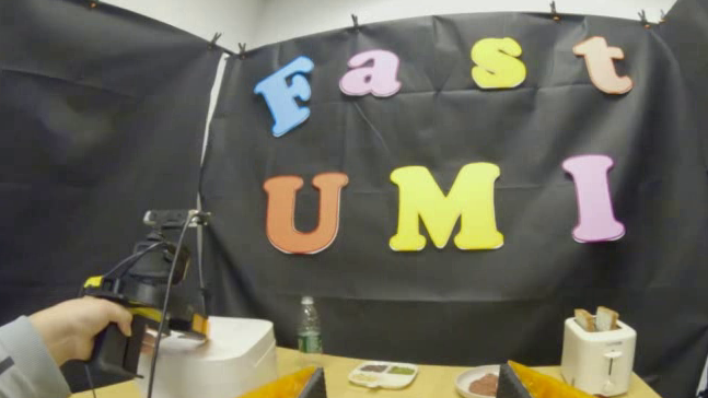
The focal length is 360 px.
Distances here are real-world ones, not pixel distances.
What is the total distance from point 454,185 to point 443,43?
64.4 cm

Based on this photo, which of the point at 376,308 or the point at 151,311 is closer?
the point at 151,311

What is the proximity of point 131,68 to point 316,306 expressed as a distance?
130.4cm

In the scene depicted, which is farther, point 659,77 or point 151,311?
point 659,77

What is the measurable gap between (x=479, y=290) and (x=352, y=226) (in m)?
0.461

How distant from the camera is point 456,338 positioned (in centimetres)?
94.7

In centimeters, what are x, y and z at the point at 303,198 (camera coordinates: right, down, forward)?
(-17.6, -0.4, 121.7)

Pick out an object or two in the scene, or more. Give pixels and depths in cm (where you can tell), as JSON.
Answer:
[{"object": "rice cooker", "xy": [213, 369], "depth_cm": 43.2}, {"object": "water bottle", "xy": [309, 327]}, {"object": "toaster", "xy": [599, 354], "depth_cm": 48.3}]

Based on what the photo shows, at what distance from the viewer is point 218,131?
1401mm

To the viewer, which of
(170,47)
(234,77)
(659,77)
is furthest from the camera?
(234,77)

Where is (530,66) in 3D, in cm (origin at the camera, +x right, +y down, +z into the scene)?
(60.8, -56.6, 107.2)

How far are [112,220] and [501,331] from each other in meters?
1.394

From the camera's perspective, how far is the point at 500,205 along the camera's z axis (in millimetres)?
1003

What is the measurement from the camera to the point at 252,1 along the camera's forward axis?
210.8 cm

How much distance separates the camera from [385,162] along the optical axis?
3.806ft

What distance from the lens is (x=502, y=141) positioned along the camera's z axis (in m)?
1.056

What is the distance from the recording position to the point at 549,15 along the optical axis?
3.577 feet

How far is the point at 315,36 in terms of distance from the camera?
138.2 centimetres
